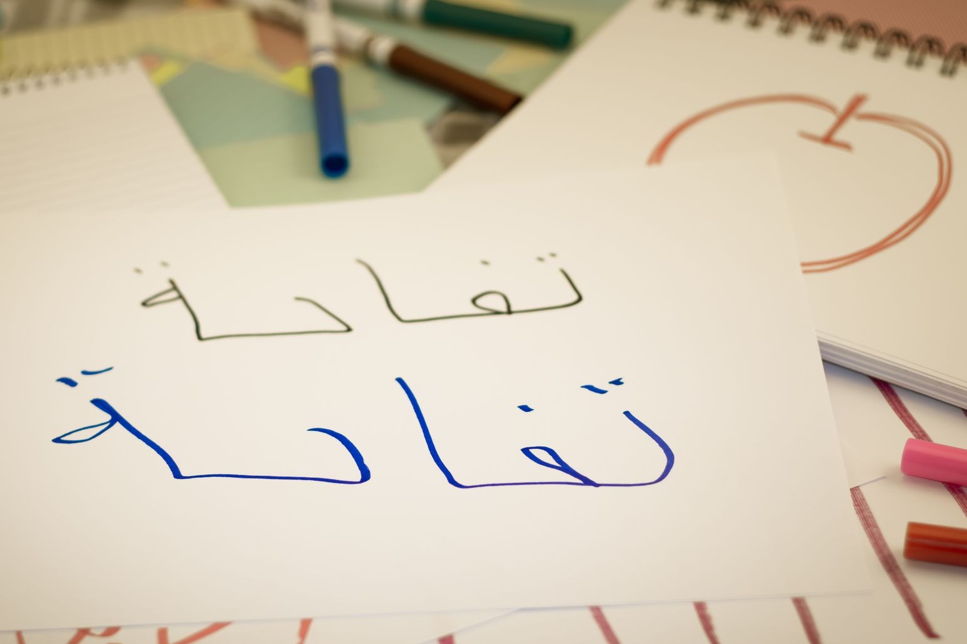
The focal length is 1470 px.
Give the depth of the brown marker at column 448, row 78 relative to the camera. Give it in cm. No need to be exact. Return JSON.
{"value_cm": 57}
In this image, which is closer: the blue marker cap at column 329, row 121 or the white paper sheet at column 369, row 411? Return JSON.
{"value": "white paper sheet"}
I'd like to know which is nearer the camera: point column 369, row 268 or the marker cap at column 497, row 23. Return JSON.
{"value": "point column 369, row 268"}
